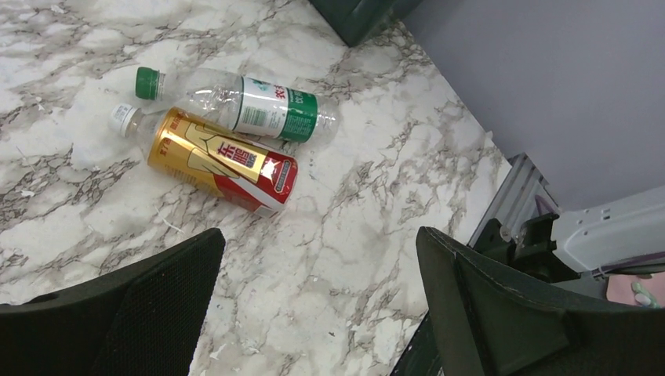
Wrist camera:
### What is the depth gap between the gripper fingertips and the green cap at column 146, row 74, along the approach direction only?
22.8 centimetres.

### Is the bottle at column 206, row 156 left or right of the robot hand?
Left.

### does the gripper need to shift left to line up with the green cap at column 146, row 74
Yep.

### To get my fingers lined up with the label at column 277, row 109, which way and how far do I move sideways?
Left by 5.6 centimetres.

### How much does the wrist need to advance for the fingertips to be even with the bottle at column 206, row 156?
15.4 centimetres.

